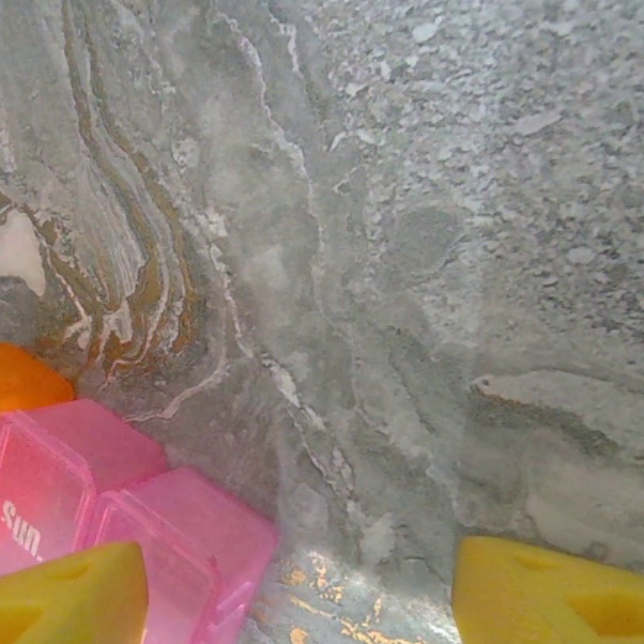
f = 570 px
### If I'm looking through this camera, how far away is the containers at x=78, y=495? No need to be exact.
10 centimetres.

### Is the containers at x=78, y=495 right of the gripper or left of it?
Left.

